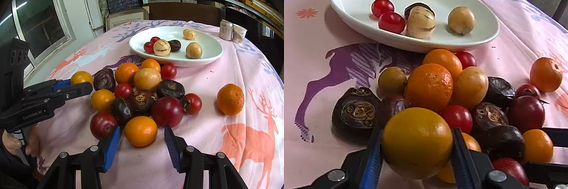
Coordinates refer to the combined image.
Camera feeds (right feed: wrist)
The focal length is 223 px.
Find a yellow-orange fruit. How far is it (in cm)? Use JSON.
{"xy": [418, 143], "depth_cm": 9.9}
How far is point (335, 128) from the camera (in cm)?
15.6
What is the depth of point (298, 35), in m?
0.245
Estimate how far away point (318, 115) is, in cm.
17.1
